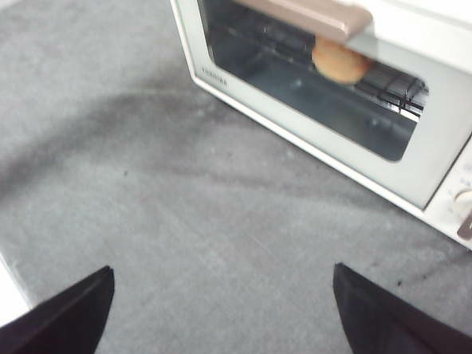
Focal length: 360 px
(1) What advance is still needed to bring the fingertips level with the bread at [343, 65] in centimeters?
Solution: ~20.5 cm
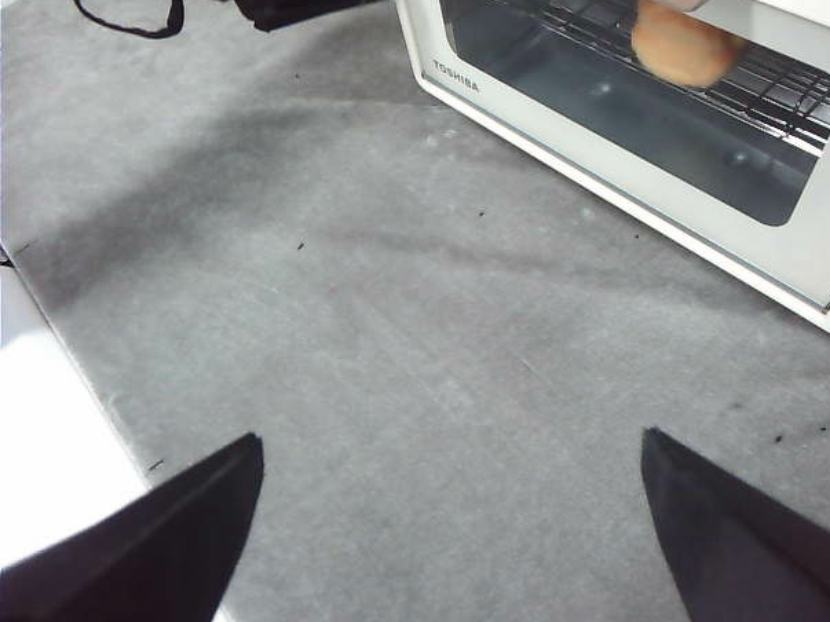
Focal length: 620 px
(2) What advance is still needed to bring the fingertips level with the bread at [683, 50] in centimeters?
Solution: ~20.0 cm
